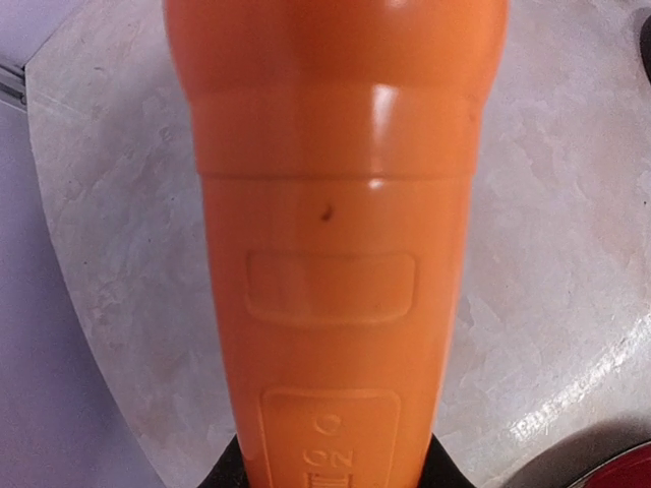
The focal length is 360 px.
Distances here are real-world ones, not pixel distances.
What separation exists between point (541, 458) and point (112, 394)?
24.2cm

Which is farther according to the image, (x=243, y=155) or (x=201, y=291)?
(x=201, y=291)

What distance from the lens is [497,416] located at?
138 mm

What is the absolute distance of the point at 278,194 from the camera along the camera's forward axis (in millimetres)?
45

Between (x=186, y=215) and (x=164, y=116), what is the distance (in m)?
0.065

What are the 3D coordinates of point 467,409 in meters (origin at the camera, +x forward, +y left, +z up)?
(0.142, -0.063, -0.074)

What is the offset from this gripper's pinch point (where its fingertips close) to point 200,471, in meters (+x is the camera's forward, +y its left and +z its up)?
(0.070, 0.071, -0.075)

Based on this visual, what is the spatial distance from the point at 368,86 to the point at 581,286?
151 mm

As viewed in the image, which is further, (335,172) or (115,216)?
(115,216)

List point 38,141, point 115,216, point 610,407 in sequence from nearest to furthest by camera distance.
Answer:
point 610,407
point 115,216
point 38,141

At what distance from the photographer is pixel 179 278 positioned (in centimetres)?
17.6

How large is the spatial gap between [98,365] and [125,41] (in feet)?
0.740

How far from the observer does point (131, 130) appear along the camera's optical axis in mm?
193

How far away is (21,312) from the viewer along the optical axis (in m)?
0.187

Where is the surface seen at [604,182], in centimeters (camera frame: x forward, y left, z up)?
(13.6, -13.5, 3.0)

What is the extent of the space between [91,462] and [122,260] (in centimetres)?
14.0

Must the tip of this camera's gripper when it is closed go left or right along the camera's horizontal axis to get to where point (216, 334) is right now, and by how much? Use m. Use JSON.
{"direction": "left", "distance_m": 0.056}

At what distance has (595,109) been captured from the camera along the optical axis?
0.140m

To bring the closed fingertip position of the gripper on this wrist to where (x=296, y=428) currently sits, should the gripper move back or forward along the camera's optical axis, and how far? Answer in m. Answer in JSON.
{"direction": "back", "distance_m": 0.041}

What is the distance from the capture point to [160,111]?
7.46 inches

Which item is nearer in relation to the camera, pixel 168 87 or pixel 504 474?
pixel 504 474

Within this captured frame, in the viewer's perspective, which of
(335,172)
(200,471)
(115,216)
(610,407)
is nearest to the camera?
(335,172)

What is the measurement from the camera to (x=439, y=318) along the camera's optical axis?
0.052 meters

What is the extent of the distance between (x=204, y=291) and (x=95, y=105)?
162 mm

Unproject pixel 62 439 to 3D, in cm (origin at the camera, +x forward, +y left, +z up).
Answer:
(16.3, 16.9, -12.5)

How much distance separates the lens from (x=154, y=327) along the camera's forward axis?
177 millimetres

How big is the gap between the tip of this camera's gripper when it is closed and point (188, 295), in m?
0.110
